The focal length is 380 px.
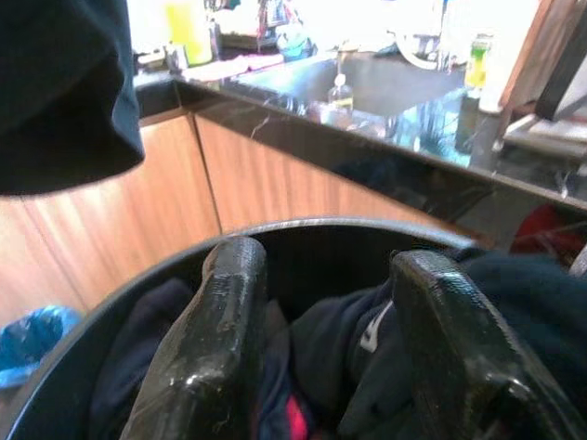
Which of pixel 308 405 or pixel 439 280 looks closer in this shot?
pixel 439 280

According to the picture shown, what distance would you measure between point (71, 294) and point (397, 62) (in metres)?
1.229

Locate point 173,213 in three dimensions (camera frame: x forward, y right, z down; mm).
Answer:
(1314, -420, -24)

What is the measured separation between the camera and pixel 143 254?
51.52 inches

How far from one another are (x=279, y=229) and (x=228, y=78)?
89.2 cm

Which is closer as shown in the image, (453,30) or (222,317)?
(222,317)

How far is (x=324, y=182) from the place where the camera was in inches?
31.22

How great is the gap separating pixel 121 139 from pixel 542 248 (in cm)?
47.2

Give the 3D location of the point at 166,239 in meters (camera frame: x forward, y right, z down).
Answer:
(1.337, -0.451, 0.068)

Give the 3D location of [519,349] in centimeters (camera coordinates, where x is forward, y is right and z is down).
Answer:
(6.1, 3.7, 2.1)

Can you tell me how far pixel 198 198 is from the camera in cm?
134.4

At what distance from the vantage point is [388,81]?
3.613 feet

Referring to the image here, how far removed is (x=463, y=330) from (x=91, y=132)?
17.7 cm

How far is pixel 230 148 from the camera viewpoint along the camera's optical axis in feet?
3.478

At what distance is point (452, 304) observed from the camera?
0.070 metres

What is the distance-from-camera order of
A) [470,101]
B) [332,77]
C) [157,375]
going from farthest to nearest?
[332,77], [470,101], [157,375]

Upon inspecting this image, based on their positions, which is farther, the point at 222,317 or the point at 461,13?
the point at 461,13

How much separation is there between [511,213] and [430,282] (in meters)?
0.462

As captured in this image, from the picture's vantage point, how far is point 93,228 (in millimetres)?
1172

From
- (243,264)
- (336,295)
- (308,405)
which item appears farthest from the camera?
(336,295)

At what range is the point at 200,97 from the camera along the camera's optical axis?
1054mm

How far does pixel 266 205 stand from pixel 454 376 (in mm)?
986

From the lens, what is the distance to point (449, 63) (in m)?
0.886
